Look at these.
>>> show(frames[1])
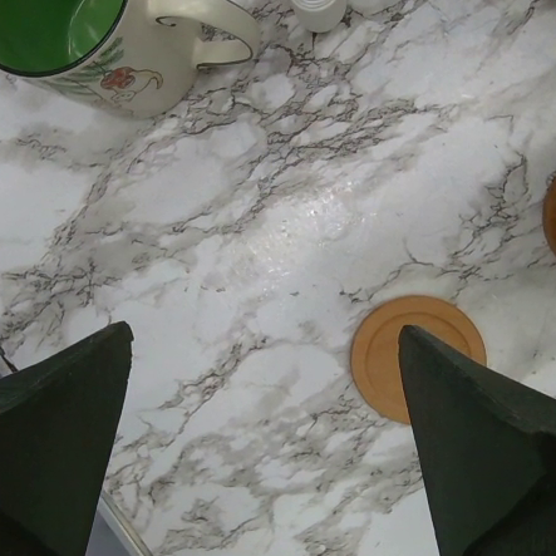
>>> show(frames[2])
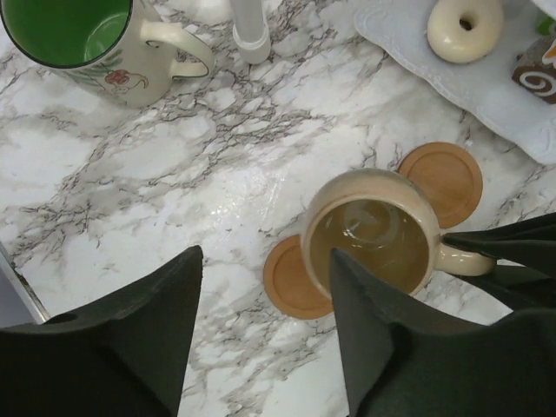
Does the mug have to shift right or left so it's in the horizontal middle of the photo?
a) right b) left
a)
